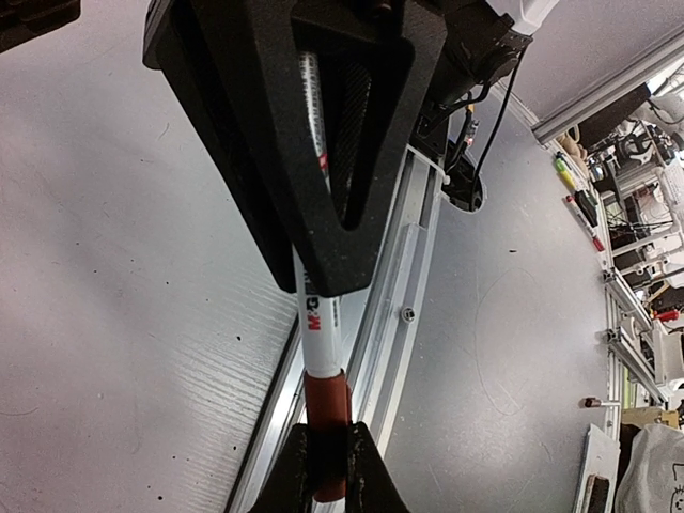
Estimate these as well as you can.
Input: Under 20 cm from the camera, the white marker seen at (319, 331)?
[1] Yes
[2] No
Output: 1
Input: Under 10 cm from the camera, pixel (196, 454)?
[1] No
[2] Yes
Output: 1
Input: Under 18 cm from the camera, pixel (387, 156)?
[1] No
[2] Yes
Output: 2
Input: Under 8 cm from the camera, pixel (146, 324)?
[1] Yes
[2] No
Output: 2
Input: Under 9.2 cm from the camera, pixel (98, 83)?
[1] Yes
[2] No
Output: 2
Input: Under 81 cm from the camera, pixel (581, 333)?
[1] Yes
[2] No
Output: 1
